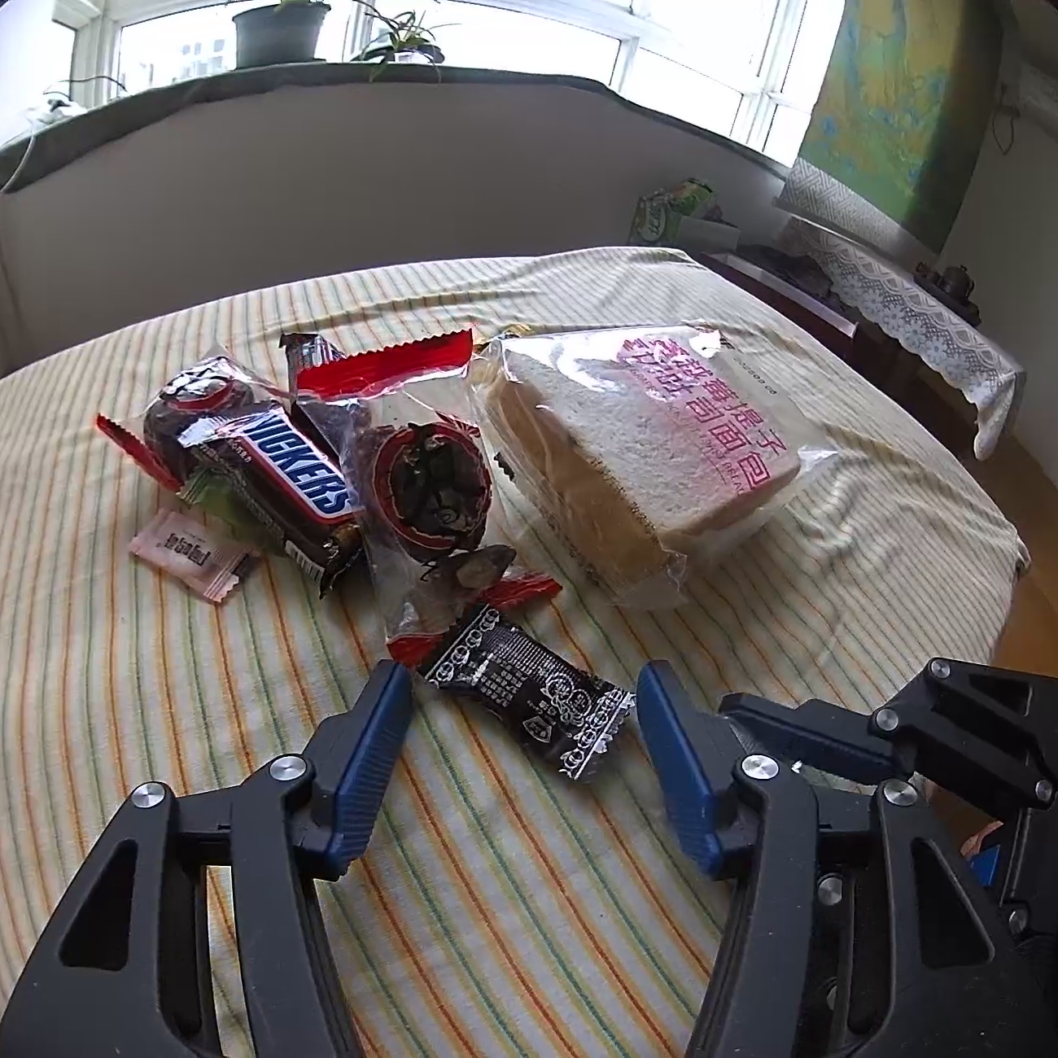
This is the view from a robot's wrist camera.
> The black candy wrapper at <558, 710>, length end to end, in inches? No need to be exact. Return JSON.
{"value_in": 2}
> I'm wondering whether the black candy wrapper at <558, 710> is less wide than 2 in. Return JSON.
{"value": true}
